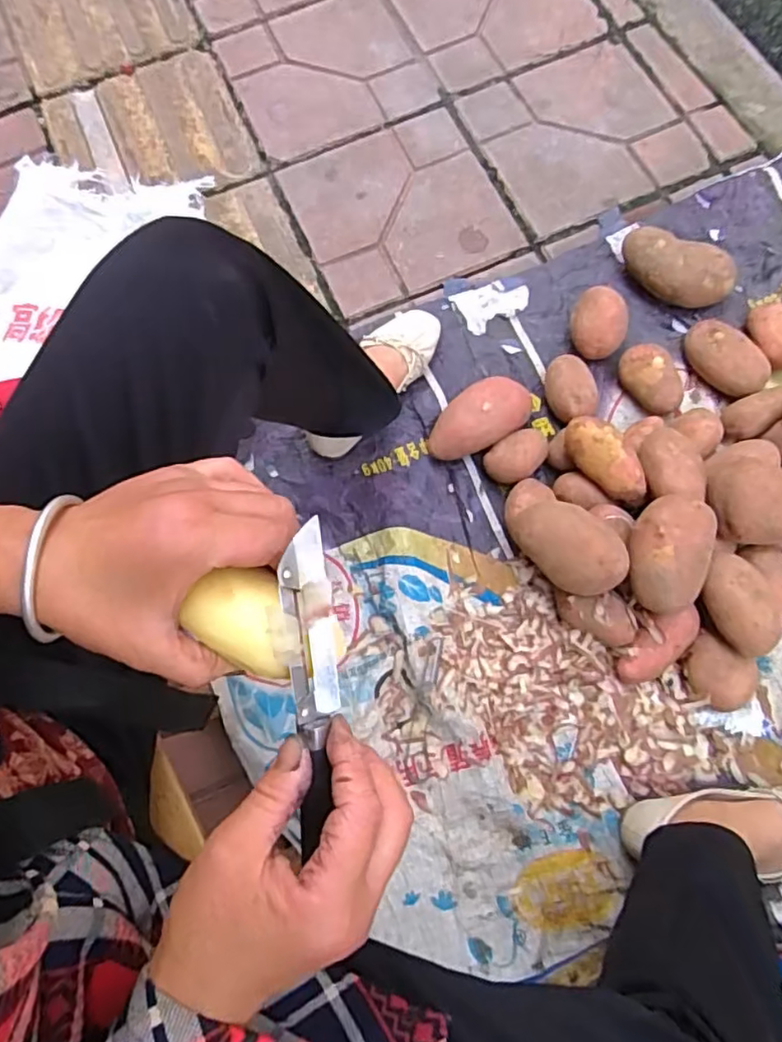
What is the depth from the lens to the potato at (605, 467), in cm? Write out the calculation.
Opposite edges: (567, 425), (646, 495)
Real size across the view: about 12.4 cm
Apparent size = sqrt((646 - 567)^2 + (495 - 425)^2) = 106 px
Focal length: about 630 px
Distance from the camera = focal length * real size / apparent size = 630 * 12.4 / 106 = 73.7 cm
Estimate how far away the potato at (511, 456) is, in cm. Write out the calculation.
Opposite edges: (487, 474), (547, 438)
Real size across the view: about 8.9 cm
Apparent size = sqrt((547 - 487)^2 + (474 - 438)^2) = 70 px
Distance from the camera = focal length * real size / apparent size = 630 * 8.9 / 70 = 80.1 cm
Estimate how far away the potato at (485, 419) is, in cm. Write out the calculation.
Opposite edges: (427, 448), (526, 388)
Real size across the view: about 14.9 cm
Apparent size = sqrt((526 - 427)^2 + (448 - 388)^2) = 116 px
Distance from the camera = focal length * real size / apparent size = 630 * 14.9 / 116 = 80.9 cm
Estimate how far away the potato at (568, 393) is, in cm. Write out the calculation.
Opposite edges: (566, 354), (566, 424)
Real size across the view: about 9.2 cm
Apparent size = 424 - 354 = 70 px
Distance from the camera = focal length * real size / apparent size = 630 * 9.2 / 70 = 82.8 cm
